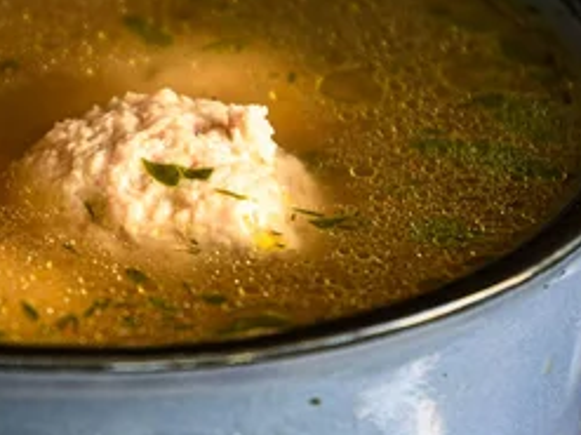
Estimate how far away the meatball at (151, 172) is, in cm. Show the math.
Edge pixels: (20, 162), (320, 198)
True size ≈ 3.8 cm
Apparent size = √((320 − 20)² + (198 − 162)²) = 302 px
Focal length ≈ 3140 px
Depth = focal length × true size ÷ apparent size = 3140 × 3.8 ÷ 302 = 39.5 cm
